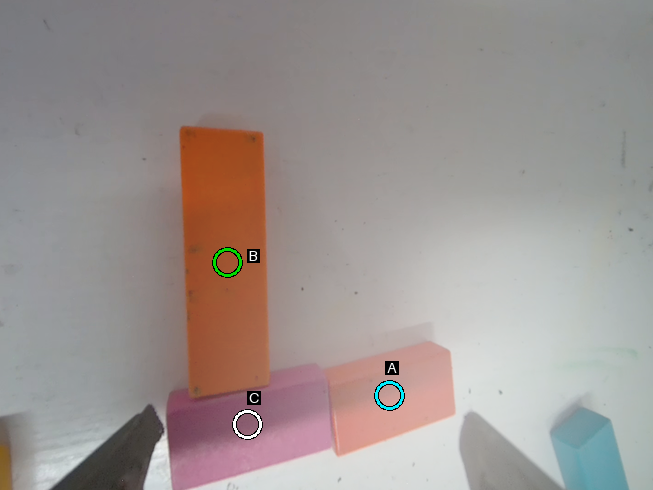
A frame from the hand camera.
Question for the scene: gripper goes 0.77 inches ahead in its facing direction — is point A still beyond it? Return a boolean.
True
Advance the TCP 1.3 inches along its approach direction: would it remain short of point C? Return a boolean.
False
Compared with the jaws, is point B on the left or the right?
Left.
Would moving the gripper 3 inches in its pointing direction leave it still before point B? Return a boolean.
False
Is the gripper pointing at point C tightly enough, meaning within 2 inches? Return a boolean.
True
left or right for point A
Right.
